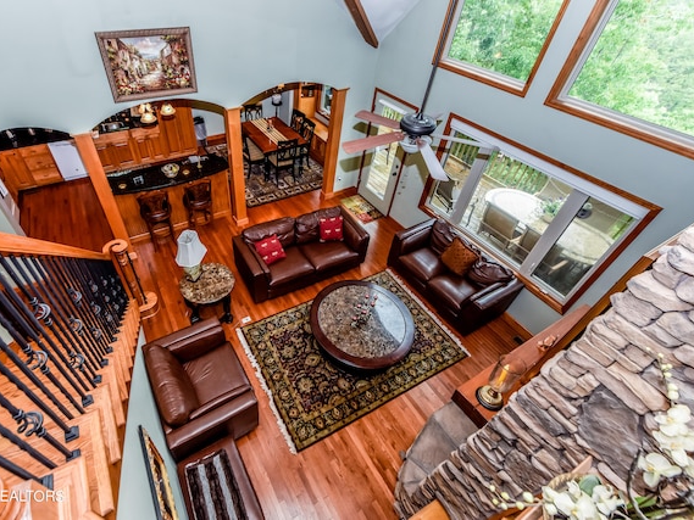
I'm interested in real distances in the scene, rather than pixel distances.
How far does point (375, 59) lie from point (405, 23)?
2.94ft

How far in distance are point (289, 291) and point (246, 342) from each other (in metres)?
1.06

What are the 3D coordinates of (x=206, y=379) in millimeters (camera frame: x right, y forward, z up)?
(-1499, 3652, -1277)

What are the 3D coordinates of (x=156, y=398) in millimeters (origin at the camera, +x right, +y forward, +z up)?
(-1699, 3049, -1242)

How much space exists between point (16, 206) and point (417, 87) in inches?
297

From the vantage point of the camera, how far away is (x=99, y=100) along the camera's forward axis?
14.0 ft

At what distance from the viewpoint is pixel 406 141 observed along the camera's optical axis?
10.4 feet

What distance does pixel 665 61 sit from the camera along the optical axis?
129 inches

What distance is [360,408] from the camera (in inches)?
163

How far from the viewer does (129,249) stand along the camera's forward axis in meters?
5.60

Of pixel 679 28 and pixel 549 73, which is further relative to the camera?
pixel 549 73

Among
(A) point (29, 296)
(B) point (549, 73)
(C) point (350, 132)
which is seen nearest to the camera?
(A) point (29, 296)

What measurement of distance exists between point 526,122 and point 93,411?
16.5 ft

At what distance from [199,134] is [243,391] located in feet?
25.2

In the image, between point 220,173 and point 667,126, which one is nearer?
point 667,126

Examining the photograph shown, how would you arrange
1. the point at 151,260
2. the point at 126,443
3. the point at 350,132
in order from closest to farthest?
the point at 126,443, the point at 151,260, the point at 350,132

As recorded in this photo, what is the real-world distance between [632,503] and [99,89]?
576 centimetres

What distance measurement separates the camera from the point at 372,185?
292 inches

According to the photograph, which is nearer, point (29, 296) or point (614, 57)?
point (29, 296)

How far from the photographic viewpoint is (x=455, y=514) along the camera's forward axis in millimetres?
2526

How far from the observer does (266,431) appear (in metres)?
3.84

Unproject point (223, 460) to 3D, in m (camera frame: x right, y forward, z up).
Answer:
(-1.09, 3.02, -1.78)

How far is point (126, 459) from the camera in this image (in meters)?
1.90
